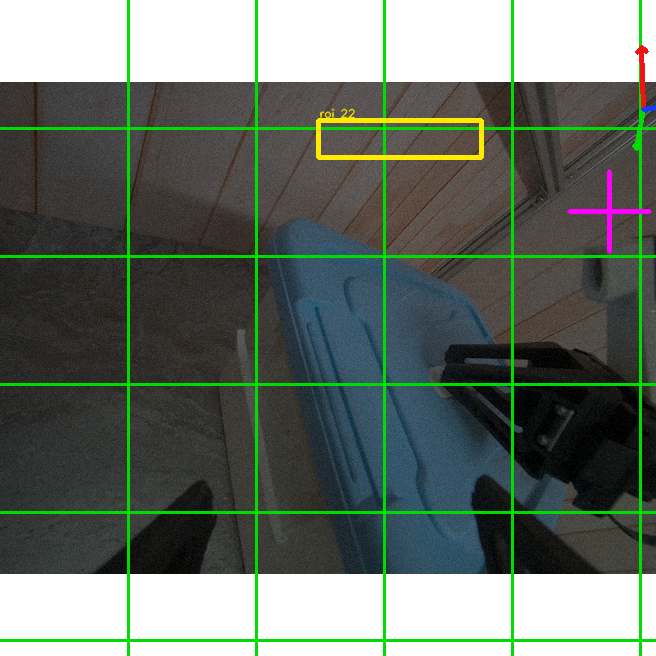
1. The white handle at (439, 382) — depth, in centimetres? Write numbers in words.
twenty centimetres
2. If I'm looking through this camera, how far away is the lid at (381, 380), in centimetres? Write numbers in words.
sixteen centimetres
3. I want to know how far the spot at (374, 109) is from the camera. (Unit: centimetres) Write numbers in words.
thirty-two centimetres
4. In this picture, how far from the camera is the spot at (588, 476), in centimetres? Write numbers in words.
fourteen centimetres
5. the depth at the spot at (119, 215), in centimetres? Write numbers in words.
thirty centimetres
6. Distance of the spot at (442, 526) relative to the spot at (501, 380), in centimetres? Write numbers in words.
nine centimetres
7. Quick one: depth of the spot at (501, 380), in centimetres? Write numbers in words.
seventeen centimetres
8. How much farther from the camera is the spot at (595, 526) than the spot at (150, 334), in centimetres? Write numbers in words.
thirty centimetres
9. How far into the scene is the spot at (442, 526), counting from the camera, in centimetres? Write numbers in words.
thirteen centimetres
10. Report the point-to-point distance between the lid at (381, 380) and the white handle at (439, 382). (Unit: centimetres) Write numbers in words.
seven centimetres
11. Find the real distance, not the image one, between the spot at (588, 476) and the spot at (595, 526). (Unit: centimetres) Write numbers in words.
seventy centimetres
